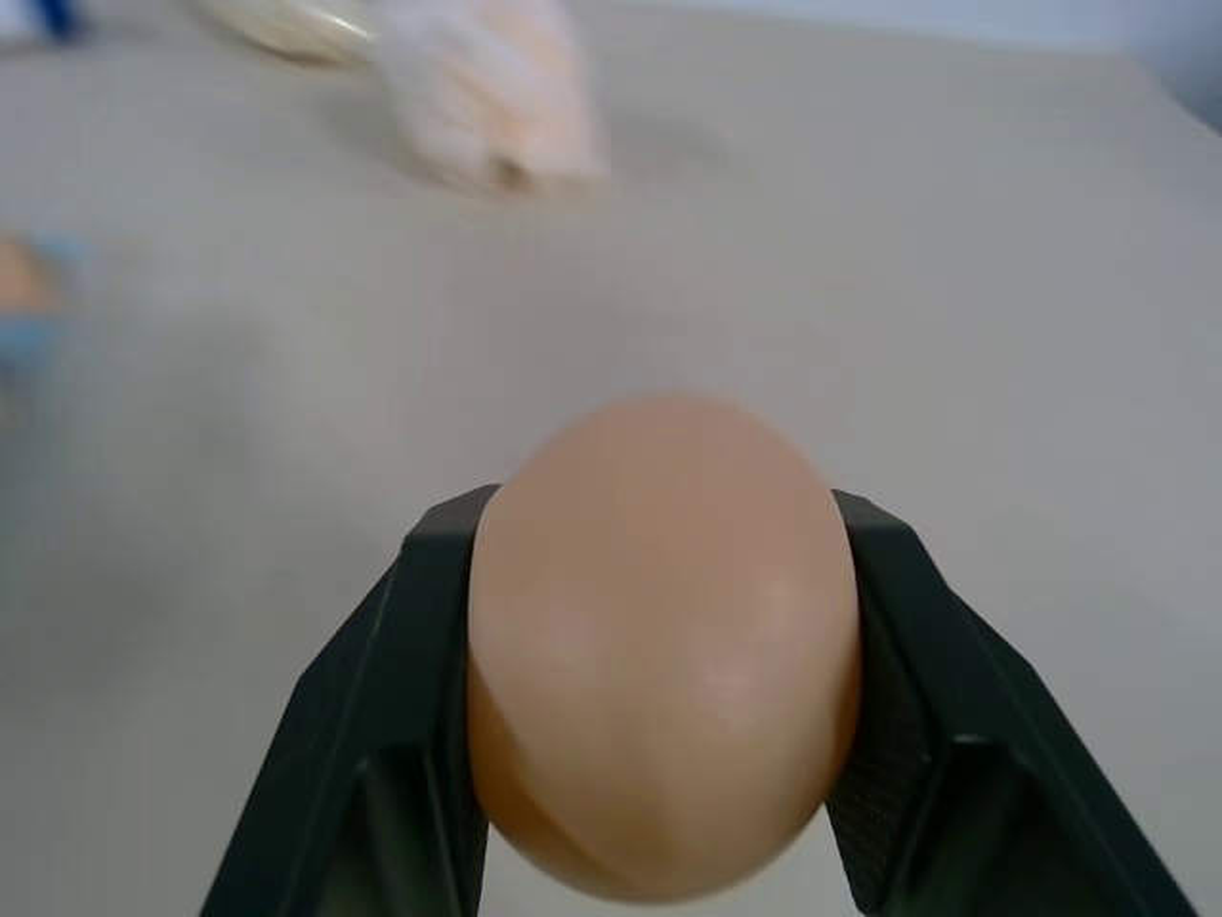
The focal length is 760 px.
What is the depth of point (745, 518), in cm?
6.8
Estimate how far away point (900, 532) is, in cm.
7.6
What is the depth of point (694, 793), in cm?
6.0
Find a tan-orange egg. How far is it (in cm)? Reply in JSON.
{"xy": [663, 669], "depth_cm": 6.0}
